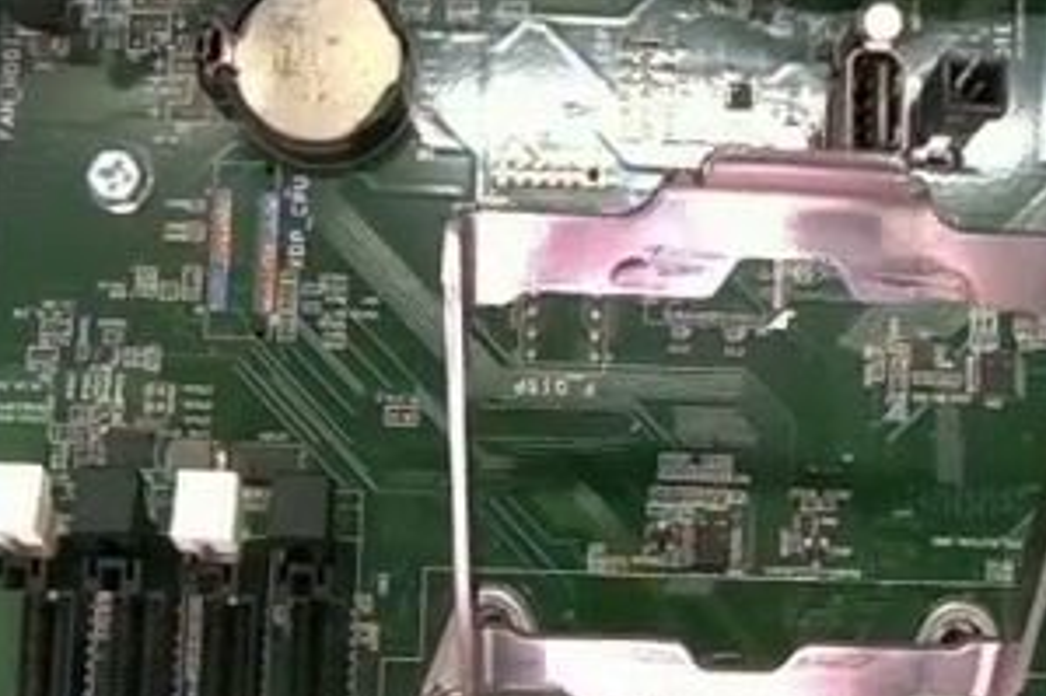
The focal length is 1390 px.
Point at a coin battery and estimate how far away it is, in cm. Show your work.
Position in the image: (316, 68)
Opposite edges: (243, 128), (397, 18)
Apparent span = √((397 - 243)² + (128 - 18)²) = 189 px
Physical span ≈ 2.2 cm
Depth = focal length × physical span / apparent span = 1390 × 2.2 / 189 = 16.2 cm
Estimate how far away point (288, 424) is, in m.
0.165
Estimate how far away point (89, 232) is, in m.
0.166
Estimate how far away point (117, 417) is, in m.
0.164
